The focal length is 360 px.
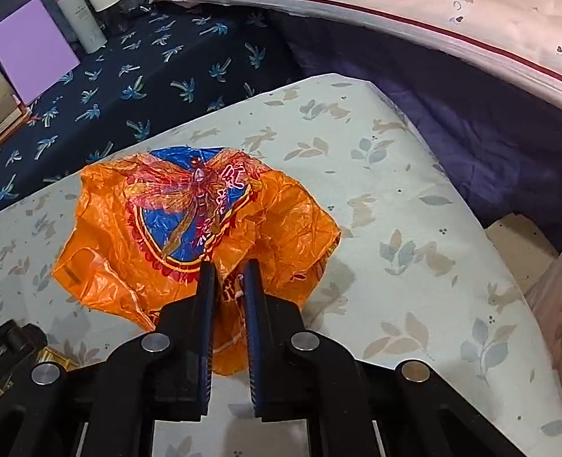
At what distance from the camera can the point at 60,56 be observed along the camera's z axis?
0.618 m

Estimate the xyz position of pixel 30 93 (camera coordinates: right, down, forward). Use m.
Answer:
(-0.549, -0.289, 0.602)

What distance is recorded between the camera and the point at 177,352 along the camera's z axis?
0.261ft

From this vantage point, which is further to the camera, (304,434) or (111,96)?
(111,96)

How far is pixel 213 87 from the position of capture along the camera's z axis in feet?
1.960

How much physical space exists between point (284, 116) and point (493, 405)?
26.5cm

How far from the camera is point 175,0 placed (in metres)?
0.614

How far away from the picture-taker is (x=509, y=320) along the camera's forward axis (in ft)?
0.508

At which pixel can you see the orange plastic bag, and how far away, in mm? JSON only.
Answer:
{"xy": [205, 225], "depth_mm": 133}

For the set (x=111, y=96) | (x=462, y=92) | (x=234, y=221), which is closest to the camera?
(x=234, y=221)

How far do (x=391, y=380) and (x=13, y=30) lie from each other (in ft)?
3.021

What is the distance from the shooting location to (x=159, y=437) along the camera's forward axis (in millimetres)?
166

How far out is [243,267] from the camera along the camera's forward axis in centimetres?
12.3

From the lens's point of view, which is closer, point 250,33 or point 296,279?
point 296,279

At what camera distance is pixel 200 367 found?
7.7 centimetres

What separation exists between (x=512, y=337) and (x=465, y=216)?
8.2 centimetres

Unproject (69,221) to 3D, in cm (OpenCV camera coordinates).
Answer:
(-19.5, -0.2, 29.1)
